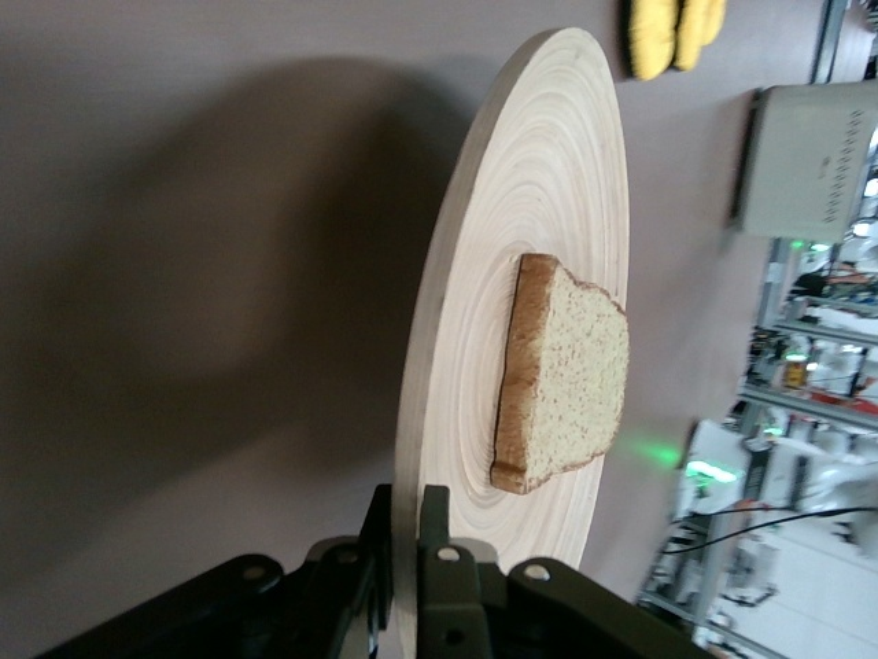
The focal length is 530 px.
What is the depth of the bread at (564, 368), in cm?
26.9
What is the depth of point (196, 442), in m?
0.193
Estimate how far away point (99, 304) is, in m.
0.157
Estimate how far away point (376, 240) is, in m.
0.245
